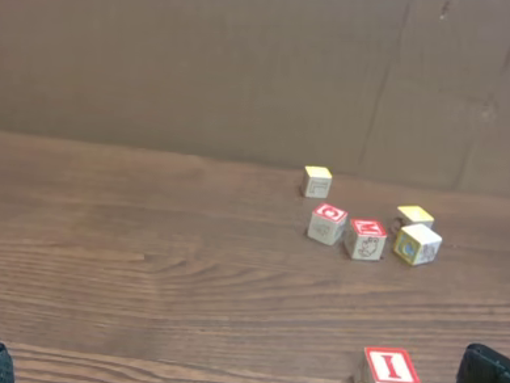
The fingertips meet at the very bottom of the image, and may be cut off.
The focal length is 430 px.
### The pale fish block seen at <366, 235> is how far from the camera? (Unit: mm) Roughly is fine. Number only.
422

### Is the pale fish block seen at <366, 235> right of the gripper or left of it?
right

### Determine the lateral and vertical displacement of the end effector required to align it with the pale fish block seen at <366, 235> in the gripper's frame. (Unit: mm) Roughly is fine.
right: 135, then down: 130

